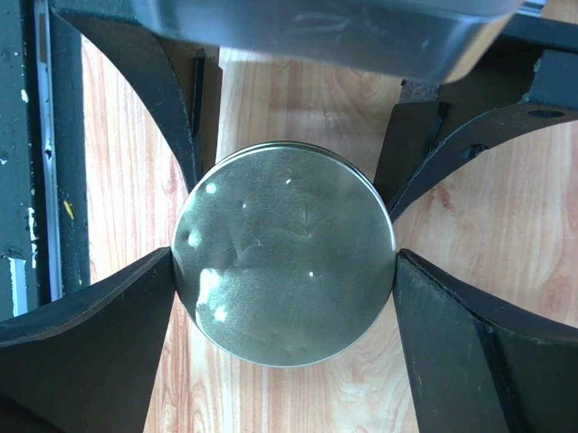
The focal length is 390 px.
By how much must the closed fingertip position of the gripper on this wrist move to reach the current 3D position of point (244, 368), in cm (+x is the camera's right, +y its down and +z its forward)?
(-2.3, 7.5, 8.2)

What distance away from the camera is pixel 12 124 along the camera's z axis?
0.777 feet

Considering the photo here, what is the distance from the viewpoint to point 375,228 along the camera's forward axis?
13.6 cm

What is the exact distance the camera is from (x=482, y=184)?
189 mm

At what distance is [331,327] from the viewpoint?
0.142 metres

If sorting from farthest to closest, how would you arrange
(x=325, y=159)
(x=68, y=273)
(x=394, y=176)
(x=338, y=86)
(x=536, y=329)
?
1. (x=68, y=273)
2. (x=338, y=86)
3. (x=394, y=176)
4. (x=325, y=159)
5. (x=536, y=329)

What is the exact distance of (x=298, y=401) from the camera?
0.746 feet

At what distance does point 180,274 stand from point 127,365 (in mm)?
41

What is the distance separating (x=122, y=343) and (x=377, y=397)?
0.163 metres

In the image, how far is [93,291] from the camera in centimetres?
10.1

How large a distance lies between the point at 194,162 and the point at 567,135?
16.8 cm

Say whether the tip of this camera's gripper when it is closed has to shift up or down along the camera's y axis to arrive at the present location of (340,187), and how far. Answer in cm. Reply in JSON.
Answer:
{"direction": "up", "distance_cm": 2.6}

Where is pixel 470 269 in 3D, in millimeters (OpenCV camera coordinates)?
(91, 26, 196)

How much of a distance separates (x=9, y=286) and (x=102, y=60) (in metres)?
0.164

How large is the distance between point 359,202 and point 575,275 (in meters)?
0.129

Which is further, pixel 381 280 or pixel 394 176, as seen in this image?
pixel 394 176

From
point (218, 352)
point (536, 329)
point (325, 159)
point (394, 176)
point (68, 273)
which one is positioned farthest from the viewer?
point (68, 273)

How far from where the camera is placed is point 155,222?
0.751 ft

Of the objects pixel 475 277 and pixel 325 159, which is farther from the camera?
pixel 475 277

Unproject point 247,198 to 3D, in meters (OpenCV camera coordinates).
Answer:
(-0.015, -0.006, 0.134)

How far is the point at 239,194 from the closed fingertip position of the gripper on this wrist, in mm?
32

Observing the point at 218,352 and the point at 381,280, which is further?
the point at 218,352

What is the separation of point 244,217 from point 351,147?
8.7 cm

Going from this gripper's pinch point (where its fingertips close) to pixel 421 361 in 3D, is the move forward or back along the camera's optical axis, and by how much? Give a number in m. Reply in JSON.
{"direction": "back", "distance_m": 0.035}

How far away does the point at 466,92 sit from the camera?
0.115 metres

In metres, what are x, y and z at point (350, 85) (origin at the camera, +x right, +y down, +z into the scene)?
(0.031, -0.066, 0.195)

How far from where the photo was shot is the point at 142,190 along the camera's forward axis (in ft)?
0.746
